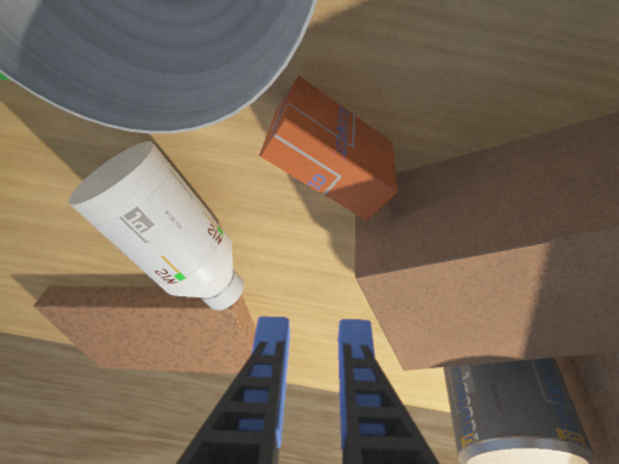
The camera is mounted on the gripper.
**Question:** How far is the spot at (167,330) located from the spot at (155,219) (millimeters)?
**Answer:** around 166 mm

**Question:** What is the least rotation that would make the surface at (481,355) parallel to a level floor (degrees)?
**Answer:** around 0 degrees

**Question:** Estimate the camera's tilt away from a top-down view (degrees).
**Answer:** around 44 degrees

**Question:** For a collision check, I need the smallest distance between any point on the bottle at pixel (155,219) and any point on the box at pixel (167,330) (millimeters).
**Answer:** around 22 mm

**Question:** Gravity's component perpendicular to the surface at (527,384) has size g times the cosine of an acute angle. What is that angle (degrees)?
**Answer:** around 90 degrees

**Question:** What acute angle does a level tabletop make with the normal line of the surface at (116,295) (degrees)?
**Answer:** around 0 degrees

